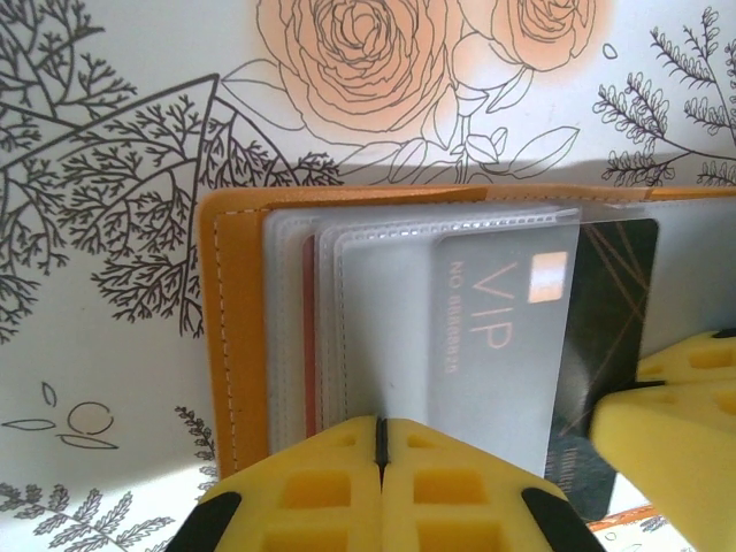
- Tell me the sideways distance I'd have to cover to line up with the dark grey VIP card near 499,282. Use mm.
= right: 24
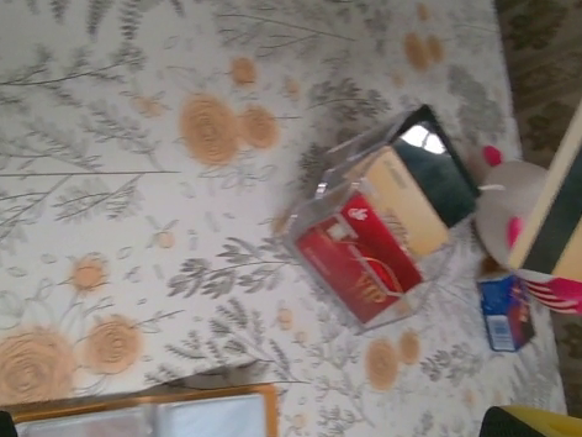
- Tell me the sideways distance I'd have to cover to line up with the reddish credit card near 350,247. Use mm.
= right: 73
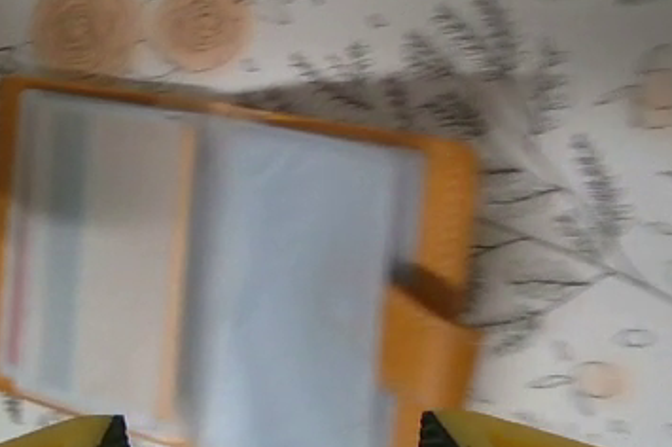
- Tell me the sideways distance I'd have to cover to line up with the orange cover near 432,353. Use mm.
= right: 34
